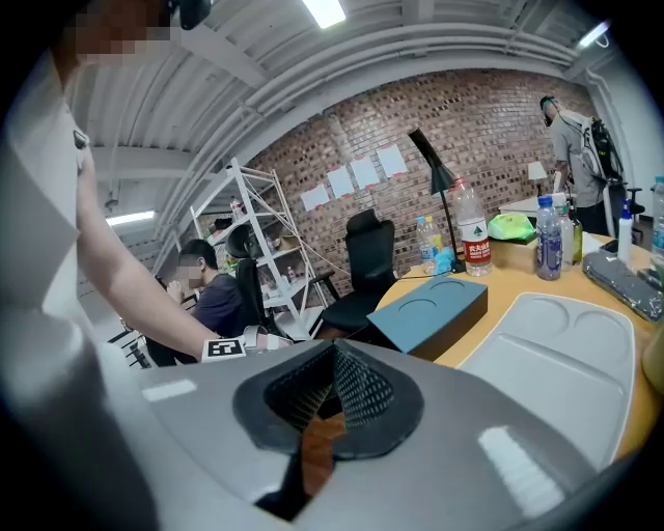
What's the depth of the box near column 430, row 310 in this frame in feet?
Answer:
Approx. 0.9 ft.
Distance between the black office chair near column 368, row 259 and the surface at column 350, row 287 please
I need it in feet.
Answer:
Approx. 2.2 ft.
Which is the far one, the surface at column 229, row 205 or the surface at column 465, row 302?
Answer:
The surface at column 229, row 205.
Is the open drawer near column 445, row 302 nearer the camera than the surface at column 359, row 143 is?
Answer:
Open drawer not visible.
